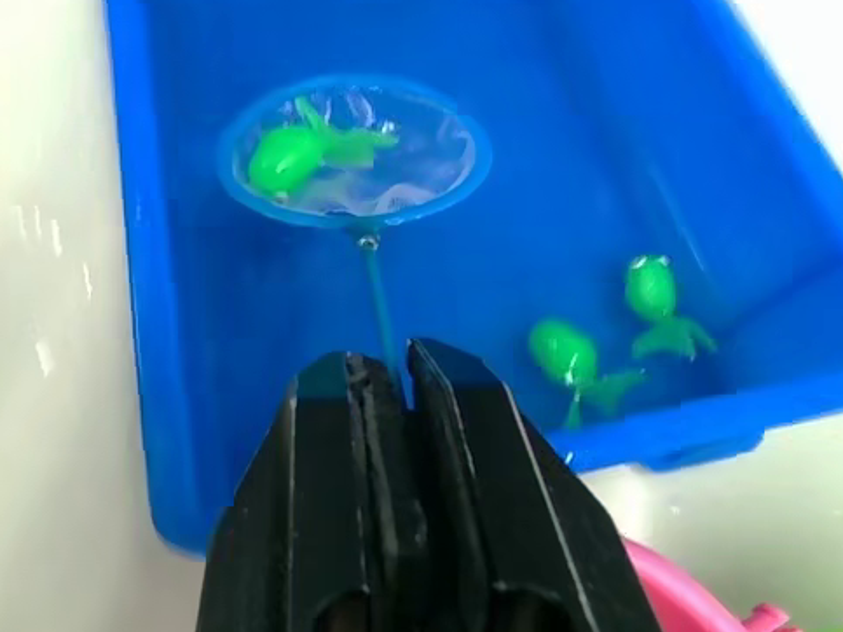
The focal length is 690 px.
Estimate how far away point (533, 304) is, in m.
0.238
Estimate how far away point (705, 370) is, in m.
0.225
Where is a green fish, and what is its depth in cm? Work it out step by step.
Pixel: (650, 283)
Edge pixels: (663, 256), (675, 353)
Size in the image = √((675 − 663)² + (353 − 256)²) = 98 px
Physical size ≈ 3.4 cm
Distance = focal length × physical size ÷ size in the image = 690 × 3.4 ÷ 98 = 23.9 cm
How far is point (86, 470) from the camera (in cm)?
23.0
